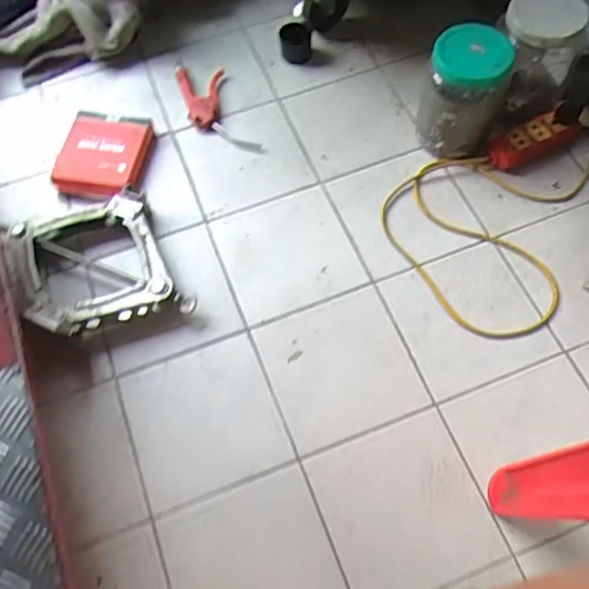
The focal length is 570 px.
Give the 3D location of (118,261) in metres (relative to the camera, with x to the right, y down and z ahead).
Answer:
(-0.257, -0.049, 0.838)

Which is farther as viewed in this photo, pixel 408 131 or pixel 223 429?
pixel 408 131

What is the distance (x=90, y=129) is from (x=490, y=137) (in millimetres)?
641

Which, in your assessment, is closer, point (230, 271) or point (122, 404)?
point (122, 404)

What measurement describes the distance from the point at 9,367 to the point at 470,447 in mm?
558

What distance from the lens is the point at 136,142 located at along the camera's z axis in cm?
90.3

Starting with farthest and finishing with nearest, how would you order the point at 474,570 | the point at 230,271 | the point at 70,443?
the point at 230,271, the point at 70,443, the point at 474,570

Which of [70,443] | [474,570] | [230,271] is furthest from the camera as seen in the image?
[230,271]

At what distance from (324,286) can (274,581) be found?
39.1 centimetres

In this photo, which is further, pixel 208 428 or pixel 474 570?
pixel 208 428

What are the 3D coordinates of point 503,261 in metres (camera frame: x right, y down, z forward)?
(0.311, -0.049, 0.850)

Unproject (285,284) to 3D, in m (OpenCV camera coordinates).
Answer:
(-0.013, -0.014, 0.845)

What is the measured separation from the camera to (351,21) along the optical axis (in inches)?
42.08

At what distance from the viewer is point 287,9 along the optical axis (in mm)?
1012

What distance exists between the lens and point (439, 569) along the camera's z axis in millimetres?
684

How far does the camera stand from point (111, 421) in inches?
29.96

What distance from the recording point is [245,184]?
35.45 inches

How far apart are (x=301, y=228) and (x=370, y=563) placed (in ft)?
1.539

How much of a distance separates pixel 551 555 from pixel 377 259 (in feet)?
1.447

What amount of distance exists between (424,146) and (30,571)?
2.573 feet

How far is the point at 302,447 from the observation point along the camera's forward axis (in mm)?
744

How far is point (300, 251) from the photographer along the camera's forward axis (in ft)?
2.816

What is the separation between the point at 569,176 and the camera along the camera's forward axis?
0.896 meters
